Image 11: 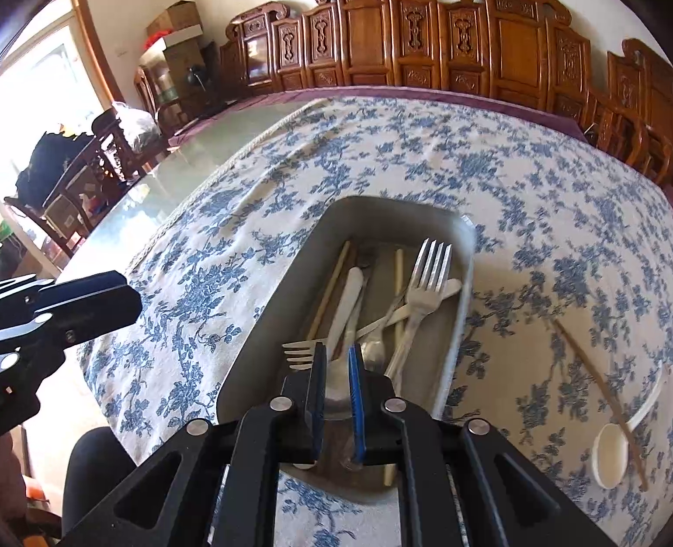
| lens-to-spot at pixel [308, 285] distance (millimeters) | 213 |
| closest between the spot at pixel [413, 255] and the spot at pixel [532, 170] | spot at pixel [413, 255] |
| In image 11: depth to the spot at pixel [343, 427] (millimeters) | 161 |
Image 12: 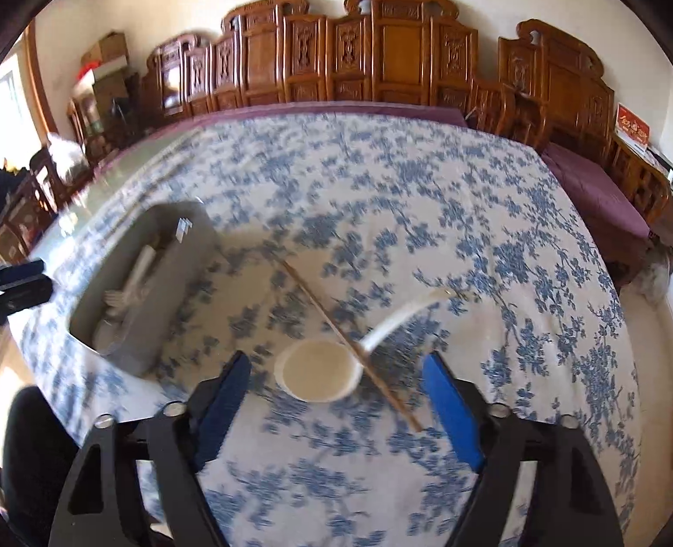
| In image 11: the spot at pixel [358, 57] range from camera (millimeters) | 993 |
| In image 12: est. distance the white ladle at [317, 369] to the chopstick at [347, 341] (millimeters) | 41 |
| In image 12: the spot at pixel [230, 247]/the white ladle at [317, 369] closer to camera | white ladle at [317, 369] |
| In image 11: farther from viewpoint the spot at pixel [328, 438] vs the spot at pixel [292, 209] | spot at pixel [292, 209] |
